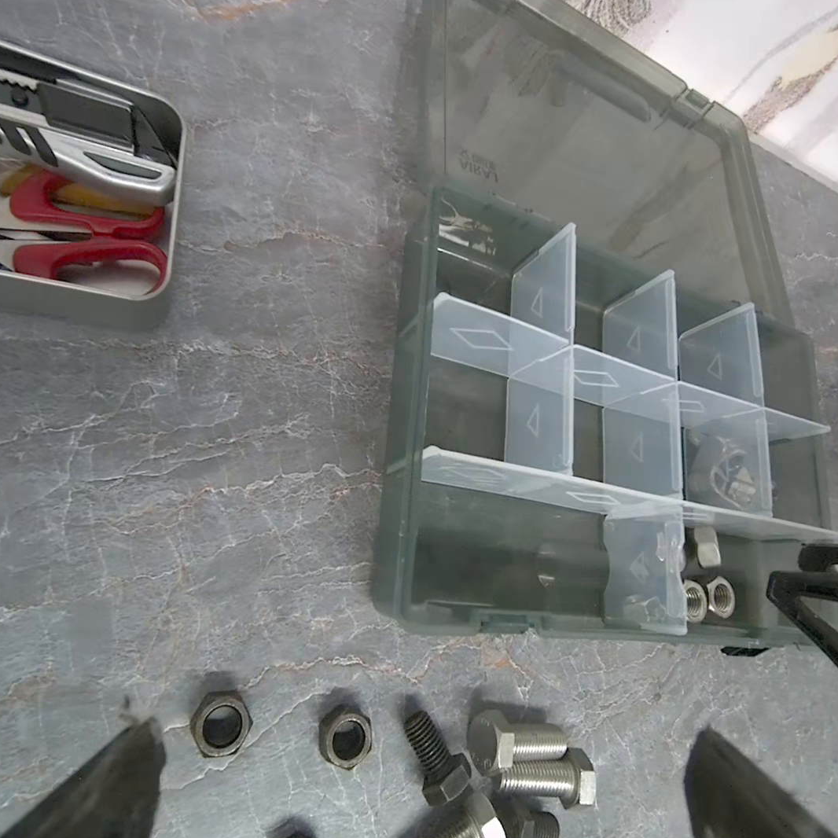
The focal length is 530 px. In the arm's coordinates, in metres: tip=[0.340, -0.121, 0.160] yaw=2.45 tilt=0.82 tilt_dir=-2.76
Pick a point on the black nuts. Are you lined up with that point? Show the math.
Black nuts: pixel (222, 725)
Where the gripper would land, going straight down: (258, 652)
Error right in the image ≈ -0.013 m
Error up in the image ≈ -0.025 m
Image right, in the arm's axes = (cos(yaw), sin(yaw)) = (cos(2.45), sin(2.45)) = (-0.770, 0.638)
Image up, in the arm's axes = (-sin(yaw), cos(yaw)) = (-0.638, -0.770)
Move = error right × image right + error up × image up = -0.013 × (-0.770, 0.638) + (-0.025) × (-0.638, -0.770) = (0.026, 0.011) m
New position = tip + move = (0.340, -0.121) + (0.026, 0.011) = (0.366, -0.110) m
Length of the move = √(0.026² + 0.011²) = 0.028 m
Lined up (within 0.02 m)? 0.028 ≥ 0.02, so no
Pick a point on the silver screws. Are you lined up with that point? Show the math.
Silver screws: pixel (523, 749)
Where the gripper would land, going straight down: (258, 652)
Error right in the image ≈ 0.124 m
Error up in the image ≈ -0.046 m
Image right, in the arm's axes = (cos(yaw), sin(yaw)) = (cos(2.45), sin(2.45)) = (-0.770, 0.638)
Image up, in the arm's axes = (-sin(yaw), cos(yaw)) = (-0.638, -0.770)
Move = error right × image right + error up × image up = 0.124 × (-0.770, 0.638) + (-0.046) × (-0.638, -0.770) = (-0.066, 0.115) m
New position = tip + move = (0.340, -0.121) + (-0.066, 0.115) = (0.274, -0.006) m
Length of the move = √((-0.066)² + 0.115²) = 0.133 m
Lined up (within 0.02 m)? 0.133 ≥ 0.02, so no
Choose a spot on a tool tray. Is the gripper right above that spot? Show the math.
Tool tray: pixel (107, 307)
Where the gripper would land, going straight down: (258, 652)
Error right in the image ≈ -0.069 m
Error up in the image ≈ 0.124 m
Image right, in the arm's axes = (cos(yaw), sin(yaw)) = (cos(2.45), sin(2.45)) = (-0.770, 0.638)
Image up, in the arm's axes = (-sin(yaw), cos(yaw)) = (-0.638, -0.770)
Move = error right × image right + error up × image up = -0.069 × (-0.770, 0.638) + 0.124 × (-0.638, -0.770) = (-0.026, -0.140) m
New position = tip + move = (0.340, -0.121) + (-0.026, -0.140) = (0.314, -0.261) m
Length of the move = √((-0.026)² + (-0.140)²) = 0.142 m
Lined up (within 0.02 m)? 0.142 ≥ 0.02, so no
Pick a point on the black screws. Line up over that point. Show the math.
Black screws: pixel (435, 752)
Where the gripper would land, going straight down: (258, 652)
Error right in the image ≈ 0.076 m
Error up in the image ≈ -0.042 m
Image right, in the arm's axes = (cos(yaw), sin(yaw)) = (cos(2.45), sin(2.45)) = (-0.770, 0.638)
Image up, in the arm's axes = (-sin(yaw), cos(yaw)) = (-0.638, -0.770)
Move = error right × image right + error up × image up = 0.076 × (-0.770, 0.638) + (-0.042) × (-0.638, -0.770) = (-0.032, 0.081) m
New position = tip + move = (0.340, -0.121) + (-0.032, 0.081) = (0.308, -0.040) m
Length of the move = √((-0.032)² + 0.081²) = 0.087 m
Lined up to begin with (within 0.02 m)? 0.087 ≥ 0.02, so no
